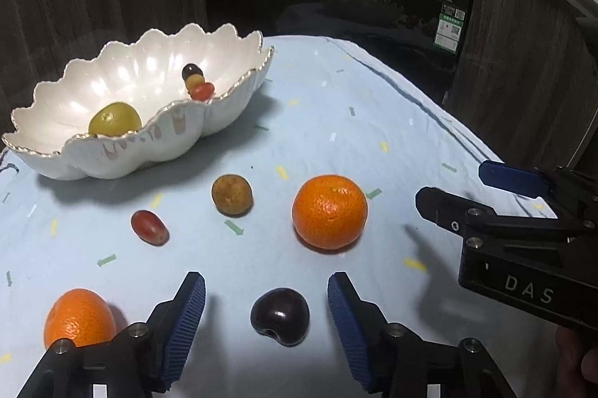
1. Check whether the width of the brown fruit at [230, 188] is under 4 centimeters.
yes
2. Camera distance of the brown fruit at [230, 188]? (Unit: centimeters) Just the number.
17.2
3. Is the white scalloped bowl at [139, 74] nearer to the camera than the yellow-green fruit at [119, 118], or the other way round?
yellow-green fruit
